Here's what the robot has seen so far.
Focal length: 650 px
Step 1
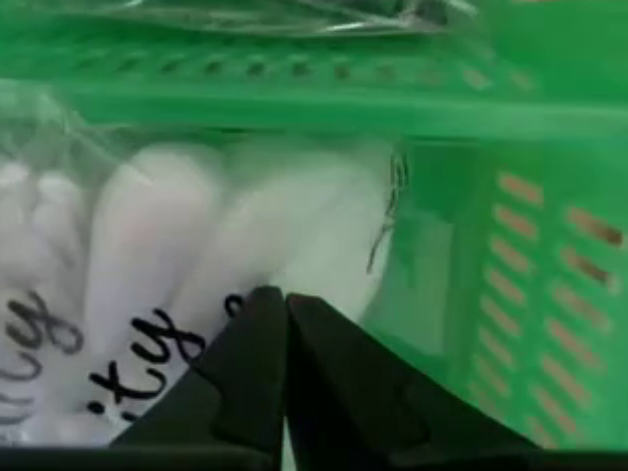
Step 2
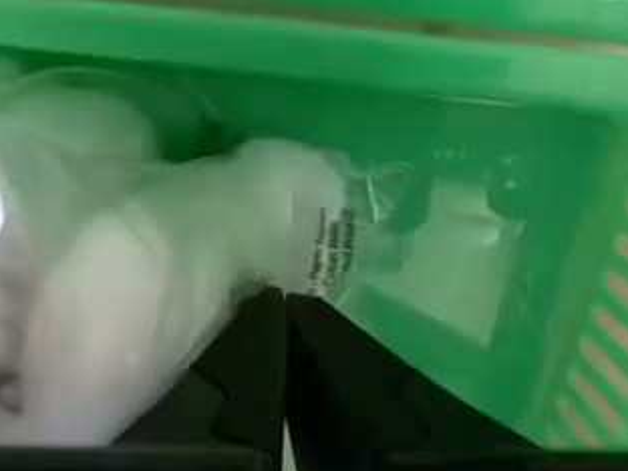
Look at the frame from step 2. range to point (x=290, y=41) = 6 centimeters
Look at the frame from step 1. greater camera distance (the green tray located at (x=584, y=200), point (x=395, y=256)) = point (x=395, y=256)
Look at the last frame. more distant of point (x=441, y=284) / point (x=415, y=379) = point (x=441, y=284)
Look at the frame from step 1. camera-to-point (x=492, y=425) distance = 7 centimeters
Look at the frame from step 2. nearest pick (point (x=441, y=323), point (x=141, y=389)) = point (x=141, y=389)
